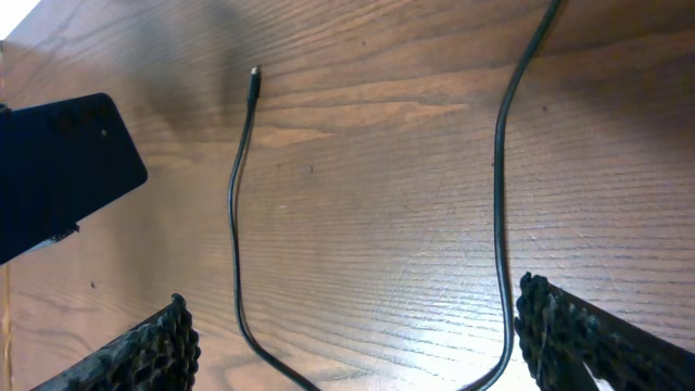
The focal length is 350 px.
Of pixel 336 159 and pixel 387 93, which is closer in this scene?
pixel 387 93

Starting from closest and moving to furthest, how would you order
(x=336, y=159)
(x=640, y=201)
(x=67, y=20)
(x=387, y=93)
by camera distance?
1. (x=640, y=201)
2. (x=387, y=93)
3. (x=336, y=159)
4. (x=67, y=20)

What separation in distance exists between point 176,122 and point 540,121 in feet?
1.17

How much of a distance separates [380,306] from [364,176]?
9.5 cm

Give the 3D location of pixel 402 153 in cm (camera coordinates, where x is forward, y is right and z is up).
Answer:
(24.3, 4.0, 2.7)

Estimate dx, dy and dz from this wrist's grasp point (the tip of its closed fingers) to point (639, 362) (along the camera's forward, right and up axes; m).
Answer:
(-0.038, 0.048, 0.007)

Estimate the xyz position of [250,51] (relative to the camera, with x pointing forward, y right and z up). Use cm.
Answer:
(32.5, -8.7, 13.1)

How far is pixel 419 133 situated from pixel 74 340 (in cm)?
64.1

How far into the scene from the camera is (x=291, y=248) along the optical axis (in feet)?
0.98

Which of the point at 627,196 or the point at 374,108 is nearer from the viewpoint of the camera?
the point at 627,196

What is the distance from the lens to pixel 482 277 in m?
0.21

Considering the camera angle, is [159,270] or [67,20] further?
[67,20]

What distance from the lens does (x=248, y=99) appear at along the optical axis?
32.0 centimetres

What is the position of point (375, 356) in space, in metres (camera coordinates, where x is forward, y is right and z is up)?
(0.255, 0.022, -0.118)

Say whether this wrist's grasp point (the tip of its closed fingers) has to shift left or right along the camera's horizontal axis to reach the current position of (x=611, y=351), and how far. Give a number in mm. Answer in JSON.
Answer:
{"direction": "right", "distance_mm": 47}

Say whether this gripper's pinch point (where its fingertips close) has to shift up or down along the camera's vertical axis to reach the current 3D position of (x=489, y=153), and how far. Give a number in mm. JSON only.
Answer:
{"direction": "up", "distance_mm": 59}

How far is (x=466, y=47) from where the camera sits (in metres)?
0.22

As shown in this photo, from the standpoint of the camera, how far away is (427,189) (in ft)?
0.76

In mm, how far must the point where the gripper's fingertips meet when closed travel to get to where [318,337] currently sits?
206

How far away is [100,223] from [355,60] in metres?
0.45

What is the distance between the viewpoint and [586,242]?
184 millimetres

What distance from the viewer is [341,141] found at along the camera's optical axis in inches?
10.63

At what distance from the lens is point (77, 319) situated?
0.55 m

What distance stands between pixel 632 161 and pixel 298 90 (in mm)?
229

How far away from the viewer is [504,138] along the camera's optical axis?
0.21 meters

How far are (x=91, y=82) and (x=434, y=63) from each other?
0.52 m

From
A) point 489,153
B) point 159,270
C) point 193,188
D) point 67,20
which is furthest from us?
point 67,20
